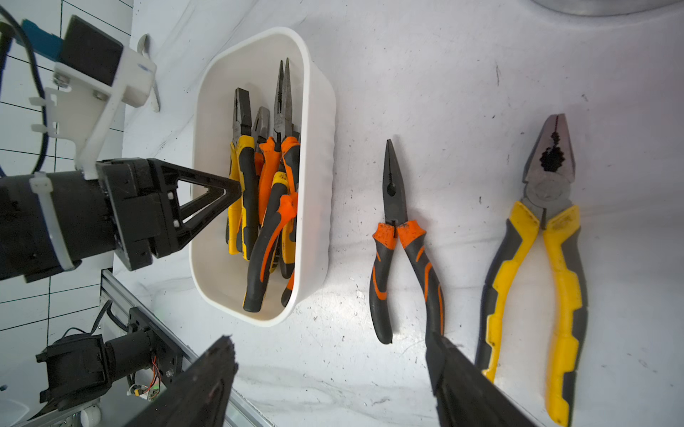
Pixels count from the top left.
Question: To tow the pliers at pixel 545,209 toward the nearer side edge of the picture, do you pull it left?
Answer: No.

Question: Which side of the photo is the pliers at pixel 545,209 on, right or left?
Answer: Right.

